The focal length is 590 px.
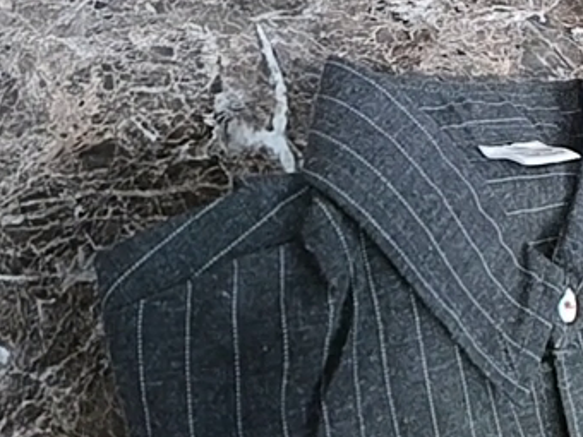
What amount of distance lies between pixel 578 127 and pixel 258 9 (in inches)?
5.35

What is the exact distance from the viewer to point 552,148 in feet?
0.665

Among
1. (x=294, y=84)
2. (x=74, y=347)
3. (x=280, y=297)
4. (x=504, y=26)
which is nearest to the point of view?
(x=280, y=297)

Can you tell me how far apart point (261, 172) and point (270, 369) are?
0.263ft

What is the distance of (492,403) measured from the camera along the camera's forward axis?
6.42 inches

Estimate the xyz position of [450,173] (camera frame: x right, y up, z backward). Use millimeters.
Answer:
(46, 13, -165)

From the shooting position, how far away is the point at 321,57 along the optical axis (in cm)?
21.8

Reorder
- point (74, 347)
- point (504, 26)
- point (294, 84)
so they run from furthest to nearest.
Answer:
point (504, 26) → point (294, 84) → point (74, 347)

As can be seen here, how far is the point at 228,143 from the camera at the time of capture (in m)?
0.196

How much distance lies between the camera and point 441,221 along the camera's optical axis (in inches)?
6.34

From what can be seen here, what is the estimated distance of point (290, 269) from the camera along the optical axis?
0.479 ft

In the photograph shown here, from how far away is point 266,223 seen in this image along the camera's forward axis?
0.500 ft

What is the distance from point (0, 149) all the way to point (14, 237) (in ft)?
0.094

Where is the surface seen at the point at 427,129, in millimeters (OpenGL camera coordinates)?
(39, 26, -166)

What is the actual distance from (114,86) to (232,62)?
0.142 feet

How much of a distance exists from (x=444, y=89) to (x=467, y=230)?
7.4 cm

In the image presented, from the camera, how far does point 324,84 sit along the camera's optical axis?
170mm

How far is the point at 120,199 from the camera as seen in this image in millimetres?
178

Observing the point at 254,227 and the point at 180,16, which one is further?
the point at 180,16

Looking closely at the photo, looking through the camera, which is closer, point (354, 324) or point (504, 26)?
point (354, 324)

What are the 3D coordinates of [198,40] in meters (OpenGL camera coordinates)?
(-0.033, 0.064, -0.201)

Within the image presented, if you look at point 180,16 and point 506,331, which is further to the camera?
point 180,16

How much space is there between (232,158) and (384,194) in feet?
0.203
